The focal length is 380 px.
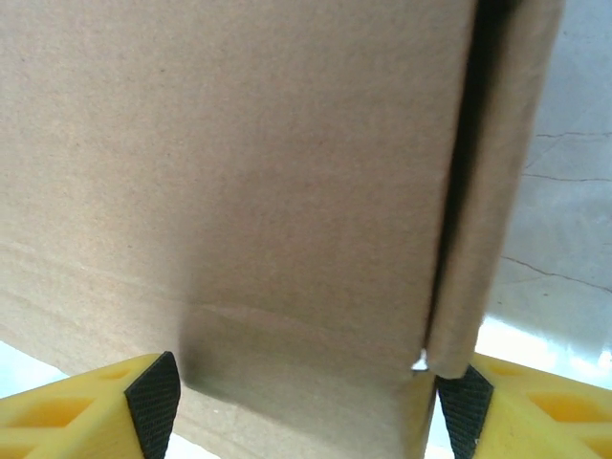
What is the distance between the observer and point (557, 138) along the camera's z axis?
8.8cm

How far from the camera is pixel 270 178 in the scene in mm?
76

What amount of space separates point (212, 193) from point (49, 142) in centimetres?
4.9

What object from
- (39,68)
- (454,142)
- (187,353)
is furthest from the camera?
(187,353)

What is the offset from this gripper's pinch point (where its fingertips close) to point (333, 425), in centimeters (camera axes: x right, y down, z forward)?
(0.7, 1.7, 0.7)

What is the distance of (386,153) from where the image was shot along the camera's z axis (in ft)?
0.21

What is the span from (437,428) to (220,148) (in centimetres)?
11.6

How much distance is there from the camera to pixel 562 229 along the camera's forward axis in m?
0.09

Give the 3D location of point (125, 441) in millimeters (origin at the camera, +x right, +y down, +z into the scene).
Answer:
(-32, 39, 68)

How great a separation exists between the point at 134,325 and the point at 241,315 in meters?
0.04

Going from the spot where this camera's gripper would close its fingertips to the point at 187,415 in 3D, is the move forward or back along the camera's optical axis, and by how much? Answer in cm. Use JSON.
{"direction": "forward", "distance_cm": 1.8}

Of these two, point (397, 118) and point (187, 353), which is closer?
point (397, 118)

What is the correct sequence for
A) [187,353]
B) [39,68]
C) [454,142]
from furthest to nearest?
1. [187,353]
2. [39,68]
3. [454,142]

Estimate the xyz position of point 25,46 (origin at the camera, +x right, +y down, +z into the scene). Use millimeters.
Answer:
(-61, -40, 82)

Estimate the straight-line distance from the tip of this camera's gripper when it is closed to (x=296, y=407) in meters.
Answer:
0.02

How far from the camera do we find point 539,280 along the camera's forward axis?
0.320 ft

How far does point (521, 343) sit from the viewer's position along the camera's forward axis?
10.4 cm

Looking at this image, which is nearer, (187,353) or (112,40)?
(112,40)

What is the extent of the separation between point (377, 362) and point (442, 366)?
1.4 centimetres

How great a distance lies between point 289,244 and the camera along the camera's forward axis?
81mm

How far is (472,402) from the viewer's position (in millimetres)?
75

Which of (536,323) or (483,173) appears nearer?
(483,173)

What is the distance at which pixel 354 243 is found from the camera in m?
0.08

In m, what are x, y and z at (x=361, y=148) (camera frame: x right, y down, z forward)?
(0.011, -0.015, 0.067)

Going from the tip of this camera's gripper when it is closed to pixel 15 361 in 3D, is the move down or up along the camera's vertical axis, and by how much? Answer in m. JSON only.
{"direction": "down", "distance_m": 0.066}

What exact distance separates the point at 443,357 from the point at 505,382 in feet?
0.04

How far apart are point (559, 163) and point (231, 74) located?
0.257ft
